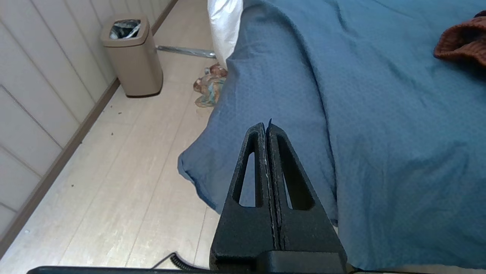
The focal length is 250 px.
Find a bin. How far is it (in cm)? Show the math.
Position in the image: (131, 55)
Edge pixels: (111, 63), (156, 48)
Apparent size = sqrt((156 - 111)^2 + (63 - 48)^2) = 47 px
Real size: about 20.2 cm
Distance from the camera = focal length * real size / apparent size = 250 * 20.2 / 47 = 107.4 cm
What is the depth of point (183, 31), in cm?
160.5
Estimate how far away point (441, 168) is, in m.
0.304
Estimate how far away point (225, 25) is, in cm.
89.6
